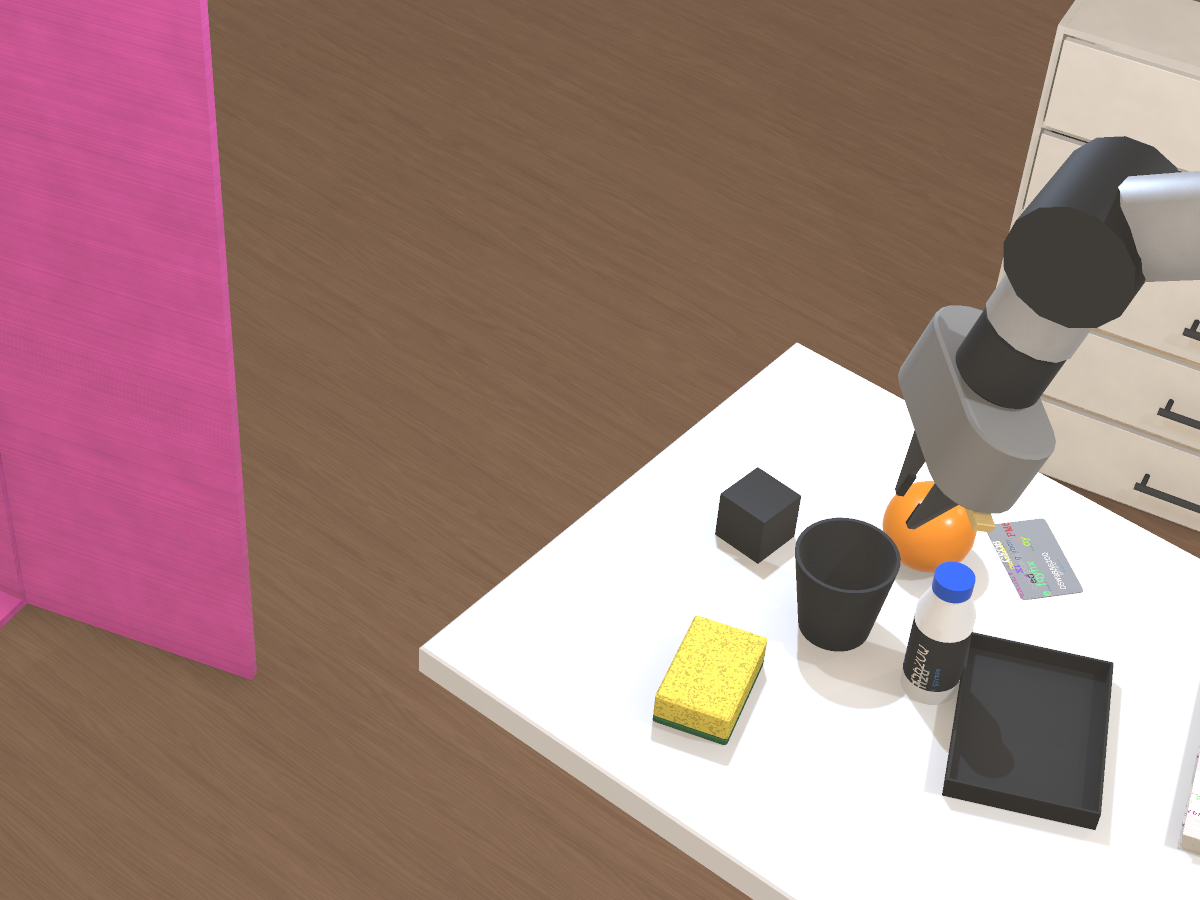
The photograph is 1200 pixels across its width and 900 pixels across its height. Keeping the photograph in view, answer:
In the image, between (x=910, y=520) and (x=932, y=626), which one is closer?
(x=910, y=520)

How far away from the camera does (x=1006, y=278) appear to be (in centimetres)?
113.3

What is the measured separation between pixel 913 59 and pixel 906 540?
248.6 centimetres

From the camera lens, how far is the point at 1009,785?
154.9 centimetres

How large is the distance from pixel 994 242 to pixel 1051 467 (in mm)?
591

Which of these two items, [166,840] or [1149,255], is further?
[166,840]

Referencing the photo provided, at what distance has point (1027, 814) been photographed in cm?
153.3

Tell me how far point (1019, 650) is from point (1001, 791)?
0.490 feet

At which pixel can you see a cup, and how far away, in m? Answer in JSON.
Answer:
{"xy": [846, 567], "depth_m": 1.660}

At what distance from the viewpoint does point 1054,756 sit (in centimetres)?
157.2

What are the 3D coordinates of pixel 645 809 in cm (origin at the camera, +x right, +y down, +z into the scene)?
(3.3, 26.0, 153.0)

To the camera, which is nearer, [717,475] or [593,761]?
[593,761]

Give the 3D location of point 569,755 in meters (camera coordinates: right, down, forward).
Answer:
(-0.022, 0.225, 1.559)

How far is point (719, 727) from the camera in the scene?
1.553 meters

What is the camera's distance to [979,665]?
5.365 ft

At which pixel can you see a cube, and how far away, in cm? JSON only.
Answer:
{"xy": [757, 515], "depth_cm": 168.1}

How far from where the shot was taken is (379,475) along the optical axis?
306.7 centimetres

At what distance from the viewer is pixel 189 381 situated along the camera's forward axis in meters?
2.441

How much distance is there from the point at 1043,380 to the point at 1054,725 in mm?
518
